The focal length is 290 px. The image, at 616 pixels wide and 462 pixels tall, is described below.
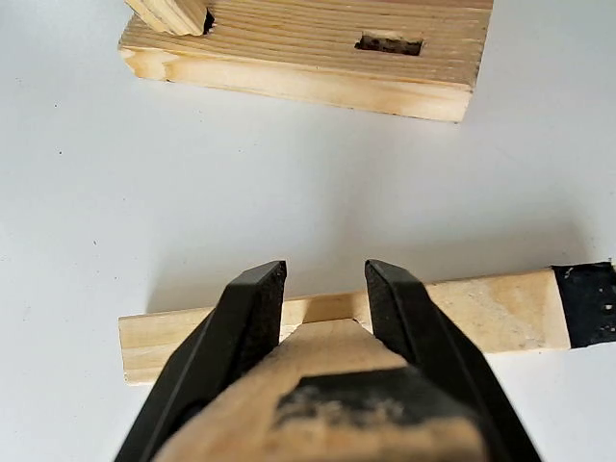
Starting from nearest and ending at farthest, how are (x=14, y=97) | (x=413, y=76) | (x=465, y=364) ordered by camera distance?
(x=465, y=364), (x=413, y=76), (x=14, y=97)

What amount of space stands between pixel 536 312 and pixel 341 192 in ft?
0.35

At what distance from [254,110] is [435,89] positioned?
0.11 m

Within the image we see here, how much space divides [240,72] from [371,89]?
0.269 ft

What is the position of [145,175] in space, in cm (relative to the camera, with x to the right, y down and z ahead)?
(-11.3, -4.9, 19.3)

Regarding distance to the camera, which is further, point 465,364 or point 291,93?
point 291,93

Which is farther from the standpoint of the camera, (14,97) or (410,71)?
(14,97)

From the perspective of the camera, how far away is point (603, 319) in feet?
0.40

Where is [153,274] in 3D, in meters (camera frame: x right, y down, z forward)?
(-0.097, 0.015, 0.174)

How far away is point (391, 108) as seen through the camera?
17.2 centimetres

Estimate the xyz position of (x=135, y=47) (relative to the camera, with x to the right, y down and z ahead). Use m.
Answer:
(-0.115, -0.128, 0.185)

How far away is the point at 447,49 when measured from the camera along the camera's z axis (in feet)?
0.50

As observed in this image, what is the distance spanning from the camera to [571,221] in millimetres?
147

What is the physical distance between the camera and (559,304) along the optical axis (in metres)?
0.12

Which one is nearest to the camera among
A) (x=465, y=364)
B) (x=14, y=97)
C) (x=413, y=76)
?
(x=465, y=364)

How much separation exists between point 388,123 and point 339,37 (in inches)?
2.18

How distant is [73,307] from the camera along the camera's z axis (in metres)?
0.18

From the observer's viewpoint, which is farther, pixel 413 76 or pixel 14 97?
pixel 14 97

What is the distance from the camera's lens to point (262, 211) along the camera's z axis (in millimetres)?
172

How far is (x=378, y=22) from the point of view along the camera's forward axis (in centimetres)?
16.5

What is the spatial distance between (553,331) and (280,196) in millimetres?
147

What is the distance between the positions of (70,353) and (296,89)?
20.6 centimetres

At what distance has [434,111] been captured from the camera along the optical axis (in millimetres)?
165
